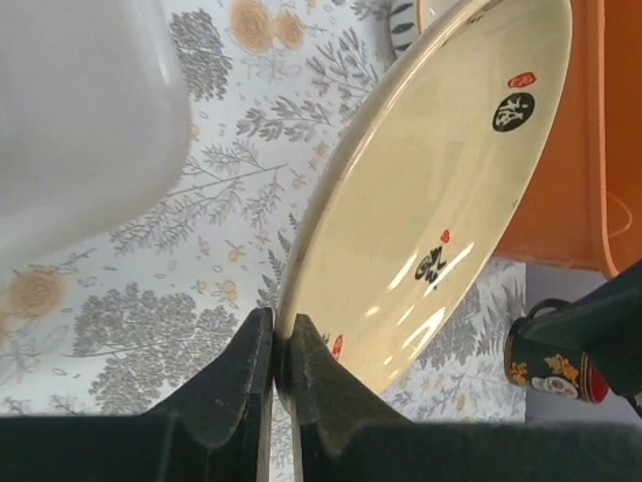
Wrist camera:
Looking through the camera, the spot at pixel 127,404 is about 344 mm away.
The photo places the spot at pixel 129,176 at a depth of 212 mm.
The 3D distance between the spot at pixel 2,389 and the spot at pixel 338,258 comes to 231 mm.
Along the camera's viewing axis, the spot at pixel 338,258 is 172 mm out.
The actual distance between the spot at pixel 59,350 and the spot at pixel 129,176 is close to 155 mm.
Out of the spot at pixel 405,328 and the spot at pixel 2,389, the one further from the camera is the spot at pixel 2,389.
